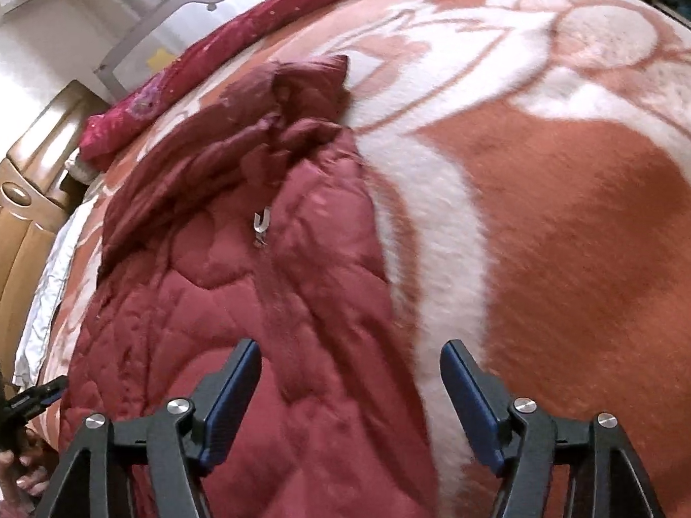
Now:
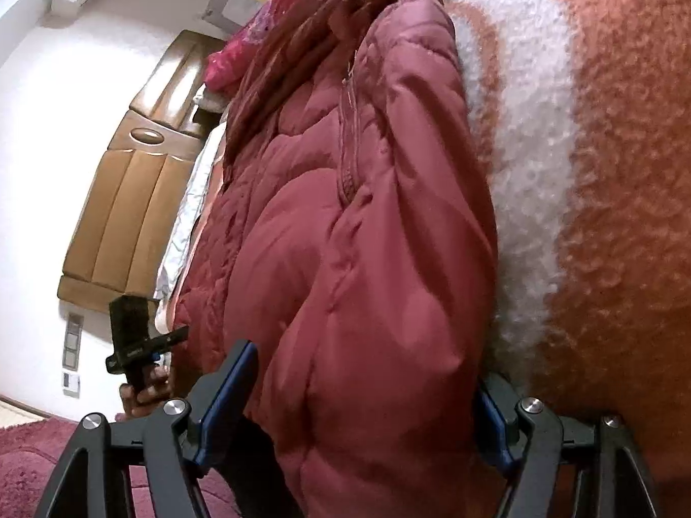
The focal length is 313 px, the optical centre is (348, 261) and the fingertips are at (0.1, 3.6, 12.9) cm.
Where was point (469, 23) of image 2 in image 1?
[386, 206]
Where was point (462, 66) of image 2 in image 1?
[384, 266]
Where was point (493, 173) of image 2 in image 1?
[417, 382]
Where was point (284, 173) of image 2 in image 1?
[200, 339]
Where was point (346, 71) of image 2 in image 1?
[253, 225]
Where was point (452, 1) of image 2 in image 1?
[366, 163]
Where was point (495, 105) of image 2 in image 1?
[415, 319]
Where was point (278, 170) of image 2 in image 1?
[191, 331]
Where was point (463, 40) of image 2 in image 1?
[381, 228]
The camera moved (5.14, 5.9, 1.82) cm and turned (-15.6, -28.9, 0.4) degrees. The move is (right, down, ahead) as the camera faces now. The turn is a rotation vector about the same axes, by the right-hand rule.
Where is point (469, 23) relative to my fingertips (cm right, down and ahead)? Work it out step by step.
In image 1: (386, 206)
Lens distortion: too large to triangulate
Depth ≈ 14.3 cm
Right of the camera ≈ 7.6 cm
Down from the camera ≈ -14.9 cm
Offset = (right, down, depth) - fingertips = (7.6, -14.9, 14.3) - (0.1, 3.6, 12.9) = (7.5, -18.5, 1.4) cm
Would the fingertips close on that exact spot? no
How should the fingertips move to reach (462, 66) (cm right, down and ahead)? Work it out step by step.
In image 1: (384, 266)
Lens distortion: too large to triangulate
Depth ≈ 13.9 cm
Right of the camera ≈ 6.3 cm
Down from the camera ≈ -10.7 cm
Offset = (right, down, depth) - fingertips = (6.3, -10.7, 13.9) - (0.1, 3.6, 12.9) = (6.2, -14.3, 1.0) cm
Would the fingertips close on that exact spot? no
